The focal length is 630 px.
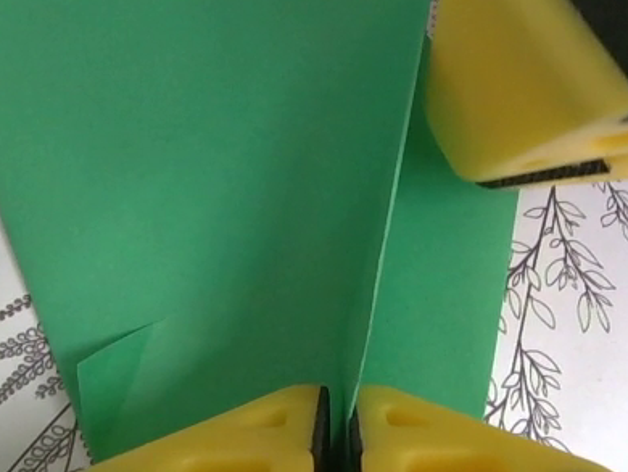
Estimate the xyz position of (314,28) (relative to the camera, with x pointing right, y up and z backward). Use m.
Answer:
(0.000, 0.046, -0.135)

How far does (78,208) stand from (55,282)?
0.044 feet

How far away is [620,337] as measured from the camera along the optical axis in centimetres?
13.1

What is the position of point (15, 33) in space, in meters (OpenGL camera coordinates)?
(-0.057, 0.039, -0.117)

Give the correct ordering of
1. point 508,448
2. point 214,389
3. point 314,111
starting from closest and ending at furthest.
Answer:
point 508,448, point 214,389, point 314,111

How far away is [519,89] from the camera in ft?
0.243

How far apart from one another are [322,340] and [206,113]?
0.160 feet

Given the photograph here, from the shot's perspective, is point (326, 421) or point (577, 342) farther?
point (577, 342)

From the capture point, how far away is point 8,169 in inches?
4.28

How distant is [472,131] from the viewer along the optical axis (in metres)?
0.090

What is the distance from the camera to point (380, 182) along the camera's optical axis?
12.5cm

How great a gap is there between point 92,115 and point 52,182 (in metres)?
0.015

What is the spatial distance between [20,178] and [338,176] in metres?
0.058

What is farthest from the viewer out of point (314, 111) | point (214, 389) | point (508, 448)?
point (314, 111)

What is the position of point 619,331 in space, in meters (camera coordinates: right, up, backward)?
(0.064, -0.020, -0.131)

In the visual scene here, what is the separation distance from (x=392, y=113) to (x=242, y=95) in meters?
0.032

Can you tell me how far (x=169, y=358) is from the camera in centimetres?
10.5

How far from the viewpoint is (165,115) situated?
0.119m

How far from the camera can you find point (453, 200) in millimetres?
129

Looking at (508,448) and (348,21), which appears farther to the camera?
(348,21)

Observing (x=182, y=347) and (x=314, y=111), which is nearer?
(x=182, y=347)

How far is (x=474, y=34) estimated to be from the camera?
7.9 centimetres

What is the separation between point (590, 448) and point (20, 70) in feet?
0.421
